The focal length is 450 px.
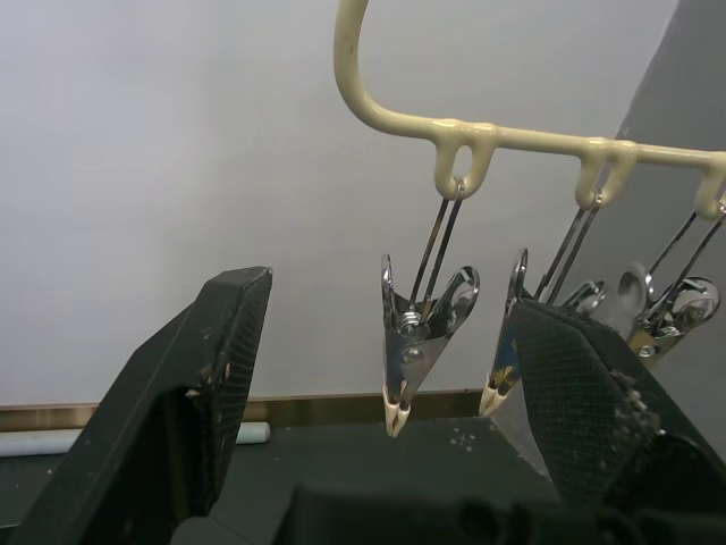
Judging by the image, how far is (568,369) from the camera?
0.260 ft

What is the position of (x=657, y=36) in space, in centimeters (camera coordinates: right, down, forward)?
(53.0, -41.8, 78.5)

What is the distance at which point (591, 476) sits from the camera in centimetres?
7.0

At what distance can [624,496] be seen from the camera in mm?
65

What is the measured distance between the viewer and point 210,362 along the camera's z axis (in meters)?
0.07

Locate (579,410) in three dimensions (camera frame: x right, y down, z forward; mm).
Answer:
(37, 23, 75)

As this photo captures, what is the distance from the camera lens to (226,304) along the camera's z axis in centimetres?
7.7

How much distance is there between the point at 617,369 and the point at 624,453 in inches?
0.50

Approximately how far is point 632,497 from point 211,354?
2.58 inches

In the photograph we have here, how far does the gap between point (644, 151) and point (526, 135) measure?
2.25 inches

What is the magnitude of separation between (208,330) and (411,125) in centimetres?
10.3

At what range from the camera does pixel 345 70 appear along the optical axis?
134mm

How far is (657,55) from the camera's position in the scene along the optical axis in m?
0.76

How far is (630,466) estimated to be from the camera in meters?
0.06

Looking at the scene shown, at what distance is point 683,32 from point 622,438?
3.041 feet

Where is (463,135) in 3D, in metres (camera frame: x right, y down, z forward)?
(0.035, -0.046, 0.153)

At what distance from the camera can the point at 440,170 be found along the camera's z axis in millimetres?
163

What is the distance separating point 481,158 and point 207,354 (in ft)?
0.41
